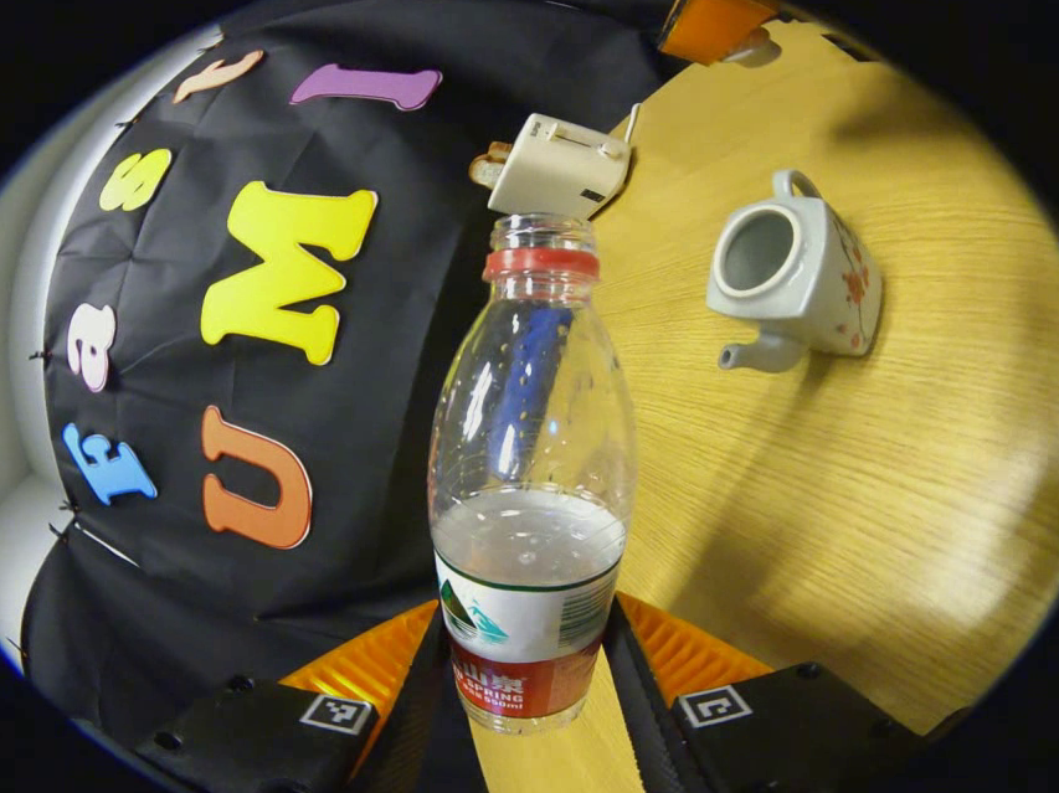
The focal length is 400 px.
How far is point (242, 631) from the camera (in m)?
0.62
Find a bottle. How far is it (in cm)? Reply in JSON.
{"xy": [534, 422], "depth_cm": 9.2}
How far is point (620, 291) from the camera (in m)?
0.37
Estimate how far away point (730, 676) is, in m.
0.08
